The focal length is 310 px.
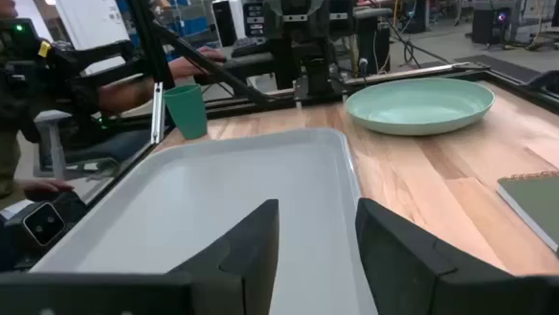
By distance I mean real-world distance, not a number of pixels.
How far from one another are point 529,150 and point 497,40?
4.832m

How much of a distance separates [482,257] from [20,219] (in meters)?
0.512

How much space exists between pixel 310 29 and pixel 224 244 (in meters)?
0.511

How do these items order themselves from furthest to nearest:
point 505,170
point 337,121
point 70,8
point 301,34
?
point 70,8, point 337,121, point 301,34, point 505,170

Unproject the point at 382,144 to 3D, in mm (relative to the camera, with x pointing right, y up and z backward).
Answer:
(170, 22, -499)

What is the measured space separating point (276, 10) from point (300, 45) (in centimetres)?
18.1

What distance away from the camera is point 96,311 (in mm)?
34

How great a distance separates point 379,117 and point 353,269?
15.20 inches

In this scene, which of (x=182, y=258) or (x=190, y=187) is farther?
(x=190, y=187)

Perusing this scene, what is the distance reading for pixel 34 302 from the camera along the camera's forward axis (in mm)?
33

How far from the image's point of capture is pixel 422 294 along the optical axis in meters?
0.061

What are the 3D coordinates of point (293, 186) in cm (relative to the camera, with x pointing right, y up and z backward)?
(2.0, -4.1, -43.4)

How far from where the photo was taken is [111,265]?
1.142 ft

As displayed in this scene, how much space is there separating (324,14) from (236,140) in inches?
10.65

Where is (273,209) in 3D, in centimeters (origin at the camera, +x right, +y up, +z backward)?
(-0.2, -1.6, -9.5)

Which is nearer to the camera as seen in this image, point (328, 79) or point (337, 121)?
point (337, 121)

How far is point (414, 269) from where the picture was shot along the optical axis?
6.4 cm

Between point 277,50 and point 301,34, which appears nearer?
point 301,34

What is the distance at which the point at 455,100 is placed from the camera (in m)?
0.577

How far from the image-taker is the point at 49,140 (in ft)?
5.796

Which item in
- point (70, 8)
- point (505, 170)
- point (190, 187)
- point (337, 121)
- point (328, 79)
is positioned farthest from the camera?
point (70, 8)

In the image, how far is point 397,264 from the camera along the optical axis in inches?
2.80

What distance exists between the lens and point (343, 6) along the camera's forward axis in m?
0.521
